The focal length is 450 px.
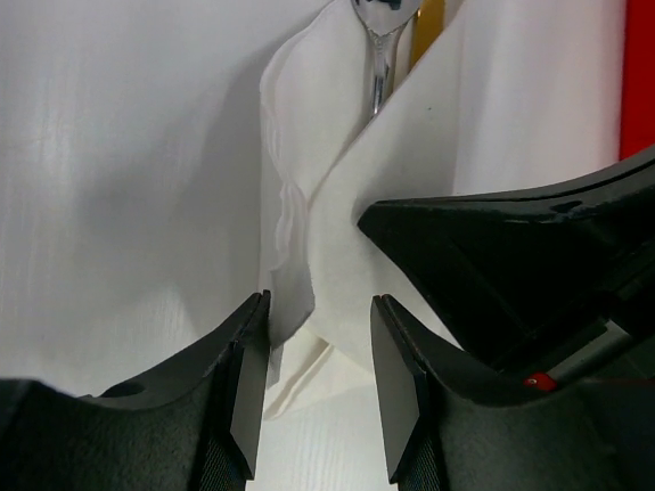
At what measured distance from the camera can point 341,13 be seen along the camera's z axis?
7.08 inches

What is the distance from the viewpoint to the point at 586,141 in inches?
12.65

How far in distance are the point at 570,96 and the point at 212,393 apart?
31.3cm

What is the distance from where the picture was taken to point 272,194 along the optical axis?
6.78 inches

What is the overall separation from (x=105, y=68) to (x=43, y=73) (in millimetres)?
16

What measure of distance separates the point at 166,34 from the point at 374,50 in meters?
0.09

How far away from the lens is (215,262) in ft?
0.55

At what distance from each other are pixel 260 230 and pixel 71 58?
0.269 ft

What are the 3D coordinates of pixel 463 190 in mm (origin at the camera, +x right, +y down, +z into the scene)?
(75, -30, 246)

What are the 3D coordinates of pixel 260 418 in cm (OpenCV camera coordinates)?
(-1.9, 4.8, 12.2)

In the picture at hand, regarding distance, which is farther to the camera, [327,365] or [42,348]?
[327,365]

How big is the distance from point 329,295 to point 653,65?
0.970 feet

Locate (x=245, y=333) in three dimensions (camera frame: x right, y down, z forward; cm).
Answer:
(-2.0, 2.1, 10.8)

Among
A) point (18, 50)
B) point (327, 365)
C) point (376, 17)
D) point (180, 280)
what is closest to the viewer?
point (18, 50)

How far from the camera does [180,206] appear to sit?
156mm

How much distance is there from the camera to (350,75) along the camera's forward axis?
7.41 inches

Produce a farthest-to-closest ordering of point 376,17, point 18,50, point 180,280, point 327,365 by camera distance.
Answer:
point 327,365, point 376,17, point 180,280, point 18,50

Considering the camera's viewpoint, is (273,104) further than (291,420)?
No

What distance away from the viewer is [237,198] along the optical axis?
16.8 centimetres

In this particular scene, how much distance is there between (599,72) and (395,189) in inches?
8.59

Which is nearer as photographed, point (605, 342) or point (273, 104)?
point (605, 342)

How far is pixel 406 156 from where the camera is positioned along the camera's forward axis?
20.4 cm

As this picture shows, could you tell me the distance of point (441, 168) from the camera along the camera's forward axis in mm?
212
